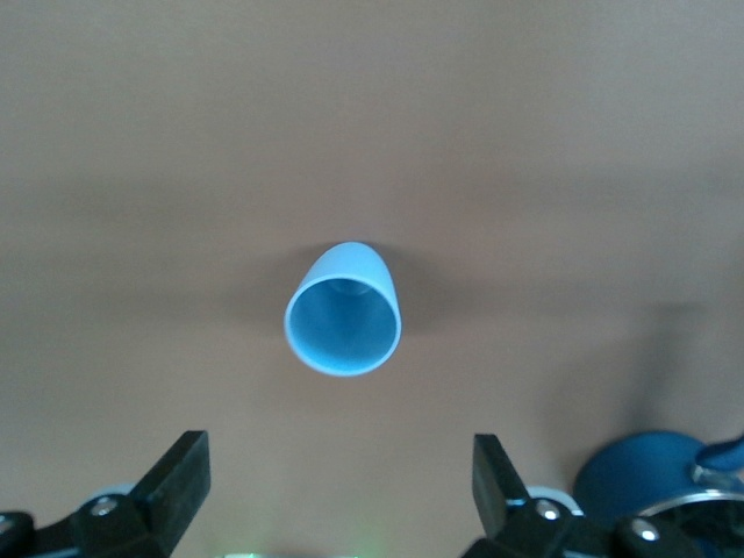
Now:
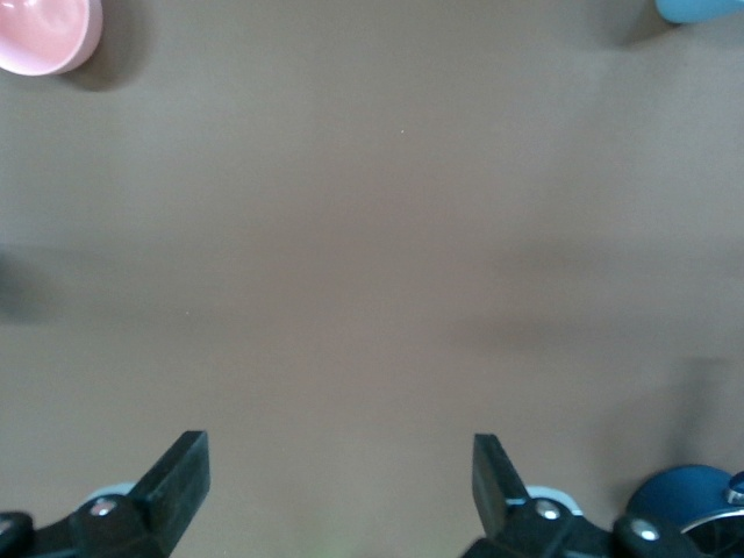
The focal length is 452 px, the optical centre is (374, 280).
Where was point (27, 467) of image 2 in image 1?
out of view
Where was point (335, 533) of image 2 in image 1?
[237, 523]
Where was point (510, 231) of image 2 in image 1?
[414, 141]
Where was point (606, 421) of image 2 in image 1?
[551, 385]
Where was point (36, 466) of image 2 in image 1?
out of view
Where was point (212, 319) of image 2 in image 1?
[28, 279]
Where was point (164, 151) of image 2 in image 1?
out of view
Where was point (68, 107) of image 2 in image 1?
out of view
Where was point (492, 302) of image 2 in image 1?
[396, 242]
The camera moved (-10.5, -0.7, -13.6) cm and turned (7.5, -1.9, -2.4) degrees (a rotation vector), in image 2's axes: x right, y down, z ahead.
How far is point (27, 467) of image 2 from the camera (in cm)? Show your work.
Same point in image 1: out of view, so can't triangulate
Depth by eye ≈ 63.4 cm
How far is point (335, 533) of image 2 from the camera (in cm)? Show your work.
Same point in image 1: (237, 523)
Lens distortion: small
With the camera's turn undone = (237, 523) rotated by (-7.5, 1.9, 2.4) degrees = (230, 596)
Parallax in x = 230 − 335 = -105 px
Pixels from centre = 230 − 374 = -144 px
Depth = (focal length × move right − pixels from centre × move ahead) / parallax = (452 × (-10.5) − (-144) × (-13.6)) / (-105) = (-4746 − 1958.4) / (-105) = -6704.4 / (-105) = 63.9 cm
